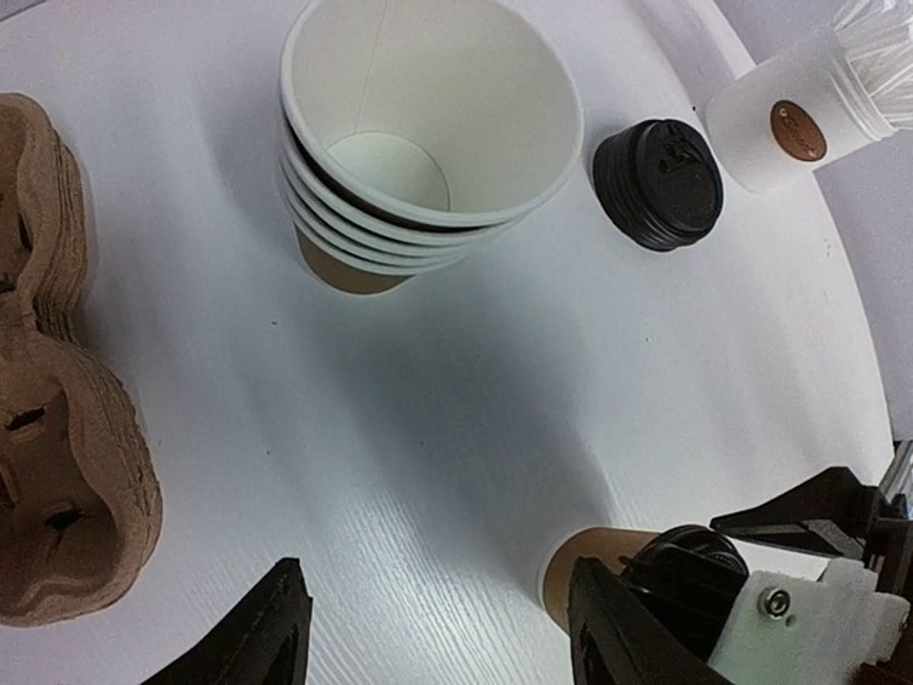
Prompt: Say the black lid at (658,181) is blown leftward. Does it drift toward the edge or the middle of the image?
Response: the middle

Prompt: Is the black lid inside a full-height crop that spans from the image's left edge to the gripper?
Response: no

